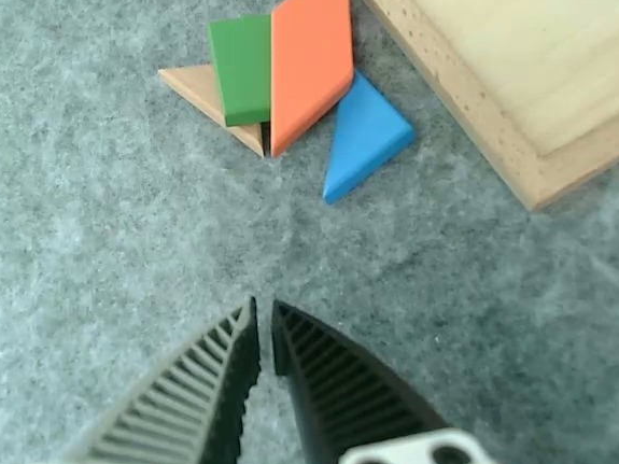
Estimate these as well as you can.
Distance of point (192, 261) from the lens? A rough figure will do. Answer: Roughly 0.15 m.
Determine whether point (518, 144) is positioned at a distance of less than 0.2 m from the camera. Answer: yes
